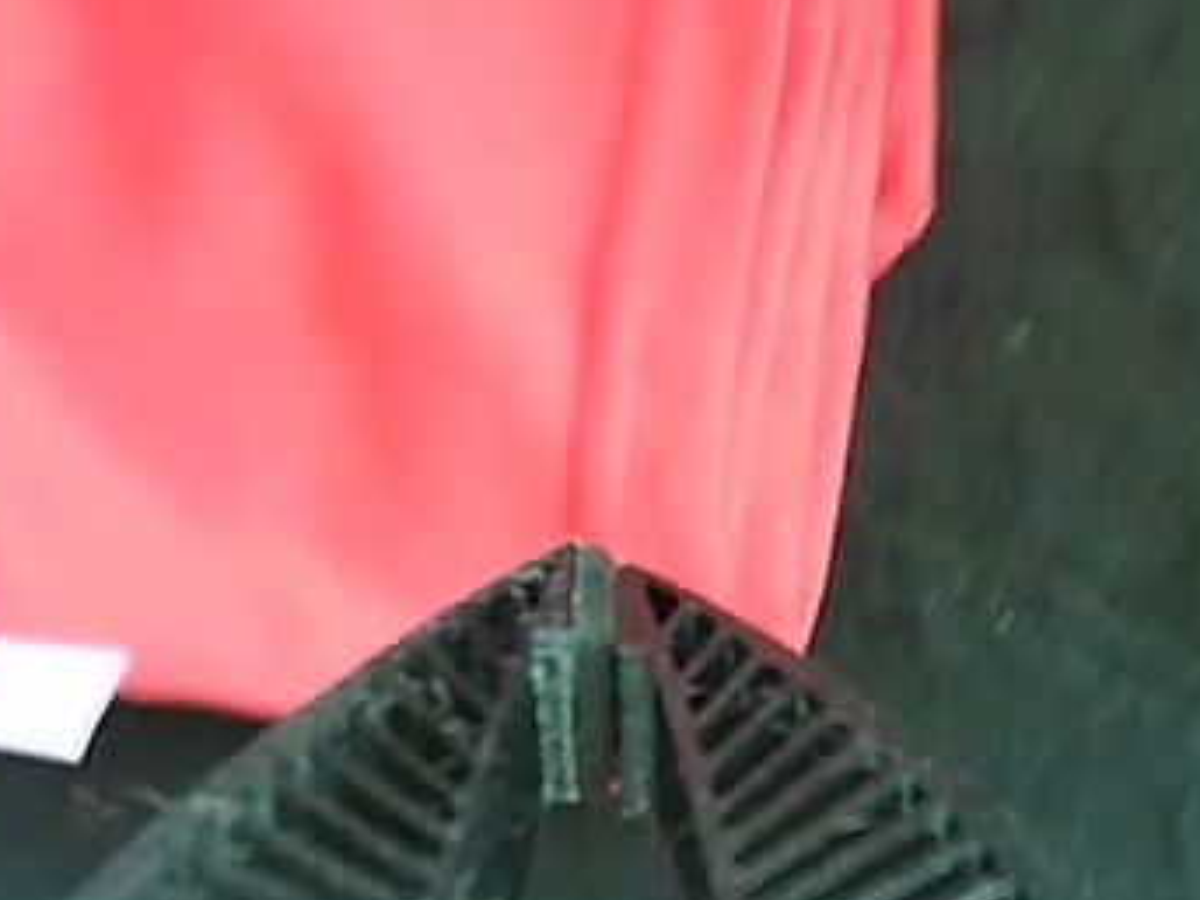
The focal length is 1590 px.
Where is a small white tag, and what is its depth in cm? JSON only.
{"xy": [33, 691], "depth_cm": 21.3}
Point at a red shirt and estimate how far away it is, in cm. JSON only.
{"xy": [152, 89], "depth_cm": 21.5}
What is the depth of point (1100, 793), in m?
0.21
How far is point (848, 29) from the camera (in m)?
0.21
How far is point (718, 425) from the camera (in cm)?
20.0
